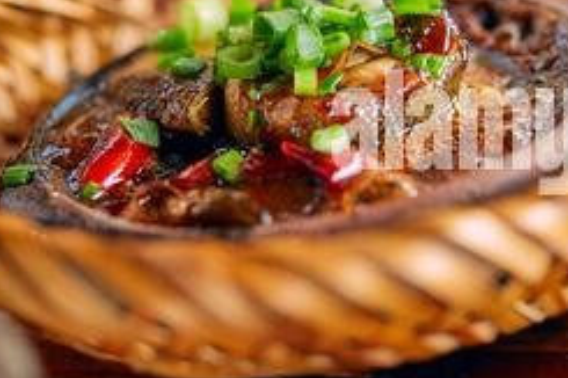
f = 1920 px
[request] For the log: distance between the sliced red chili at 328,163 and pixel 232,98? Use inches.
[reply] 1.9in
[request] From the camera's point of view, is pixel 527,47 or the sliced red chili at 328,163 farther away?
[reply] pixel 527,47
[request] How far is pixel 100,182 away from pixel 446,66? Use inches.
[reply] 3.9in
